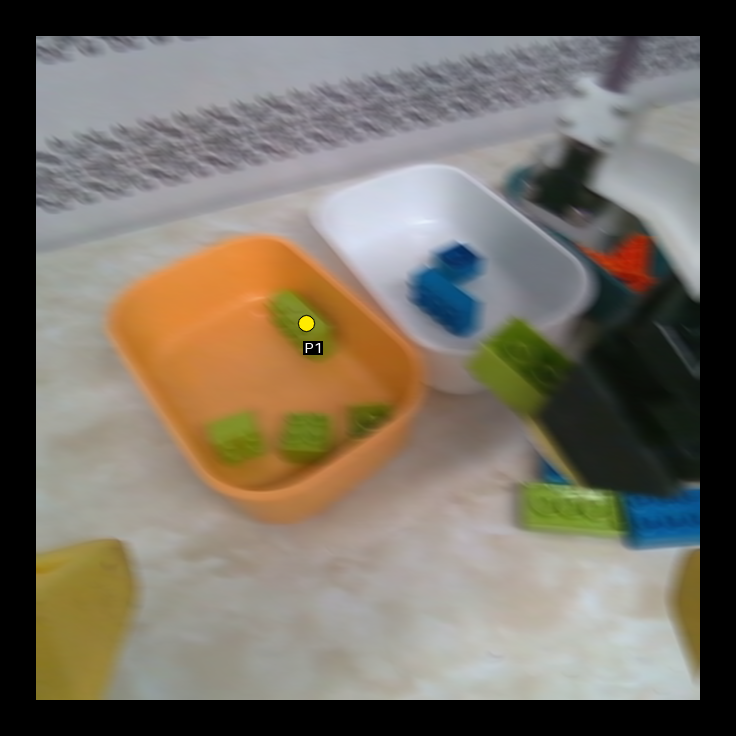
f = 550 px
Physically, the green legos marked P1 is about 7 cm in length.
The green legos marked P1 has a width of 3 cm.
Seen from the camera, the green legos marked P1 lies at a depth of 44 cm.
